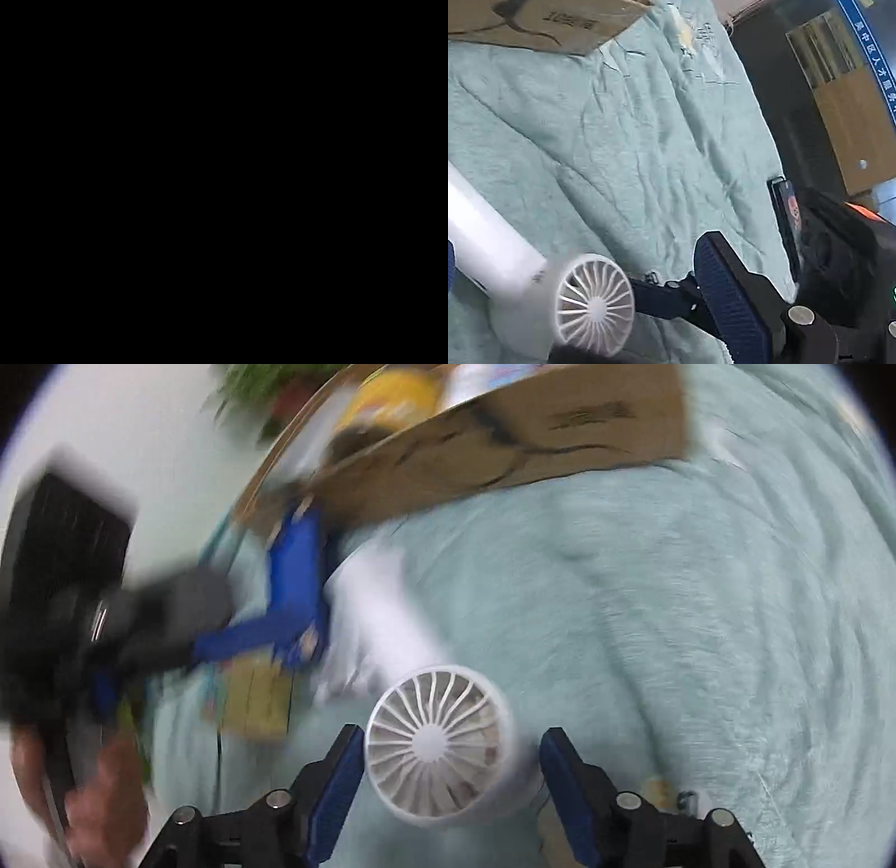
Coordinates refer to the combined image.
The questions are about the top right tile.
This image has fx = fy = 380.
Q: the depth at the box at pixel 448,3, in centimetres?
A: 16.6
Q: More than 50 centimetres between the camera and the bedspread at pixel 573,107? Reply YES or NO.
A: NO
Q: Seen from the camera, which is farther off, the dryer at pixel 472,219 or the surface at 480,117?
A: surface at 480,117
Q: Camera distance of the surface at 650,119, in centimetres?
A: 36.3
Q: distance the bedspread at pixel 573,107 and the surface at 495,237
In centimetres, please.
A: 14.7
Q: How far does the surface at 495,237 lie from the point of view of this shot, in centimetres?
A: 15.9
